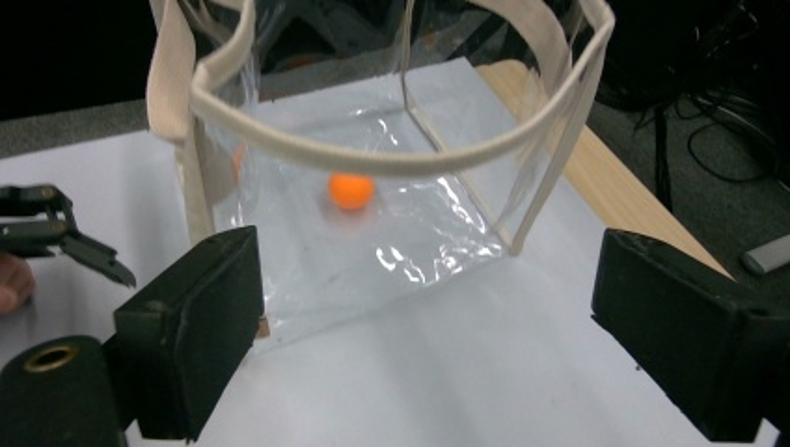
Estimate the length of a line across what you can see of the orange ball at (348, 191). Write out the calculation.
Physical size ~ 4.1 cm
Edge pixels: (328, 191), (373, 191)
Size in the image = 373 - 328 = 45 px
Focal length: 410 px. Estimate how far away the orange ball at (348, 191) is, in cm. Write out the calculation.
Depth = focal length * physical size / size in the image = 410 * 4.1 / 45 = 37.4 cm
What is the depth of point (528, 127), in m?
0.146
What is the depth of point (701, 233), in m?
1.202
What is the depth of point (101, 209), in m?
0.351
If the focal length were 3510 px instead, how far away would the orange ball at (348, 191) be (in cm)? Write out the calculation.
Depth = focal length * physical size / size in the image = 3510 * 4.1 / 45 = 319.8 cm
